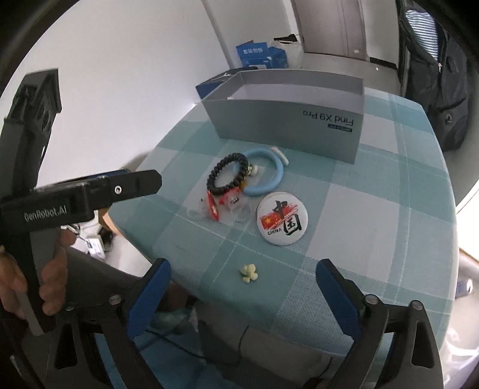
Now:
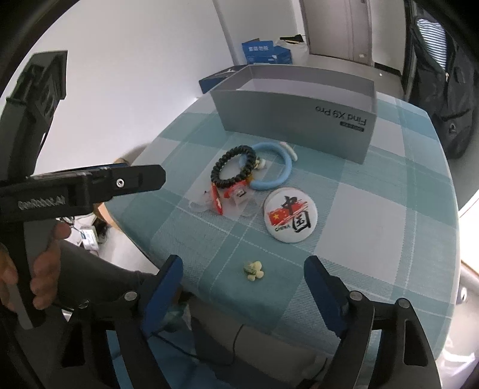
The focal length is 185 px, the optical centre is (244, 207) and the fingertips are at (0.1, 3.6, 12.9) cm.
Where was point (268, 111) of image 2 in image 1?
[259, 118]
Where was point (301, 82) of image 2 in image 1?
[290, 85]
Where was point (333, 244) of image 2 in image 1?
[325, 245]
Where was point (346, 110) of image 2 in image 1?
[333, 112]
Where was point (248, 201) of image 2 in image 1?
[242, 207]
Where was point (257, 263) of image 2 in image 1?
[251, 266]
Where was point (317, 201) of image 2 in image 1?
[307, 204]
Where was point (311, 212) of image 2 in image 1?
[301, 214]
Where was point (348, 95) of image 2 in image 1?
[337, 95]
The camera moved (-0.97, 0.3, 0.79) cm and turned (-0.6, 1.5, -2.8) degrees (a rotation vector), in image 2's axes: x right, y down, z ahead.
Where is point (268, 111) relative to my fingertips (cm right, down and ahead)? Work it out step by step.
Match in image 1: (259, 118)
Lens distortion: too large to triangulate
Depth ≈ 17.1 cm
Right of the camera ≈ 2.5 cm
Down from the camera ≈ -9.9 cm
From the fingertips = (right, down, depth) − fingertips = (2.5, -9.9, 17.1) − (0.1, 3.6, 12.9) = (2.4, -13.5, 4.2) cm
Between the fingers? no
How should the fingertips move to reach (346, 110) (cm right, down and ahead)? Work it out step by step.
Match in image 1: (333, 112)
Lens distortion: too large to triangulate
Depth ≈ 12.2 cm
Right of the camera ≈ 8.6 cm
Down from the camera ≈ -8.1 cm
From the fingertips = (right, down, depth) − fingertips = (8.6, -8.1, 12.2) − (0.1, 3.6, 12.9) = (8.5, -11.7, -0.7) cm
Between the fingers? no
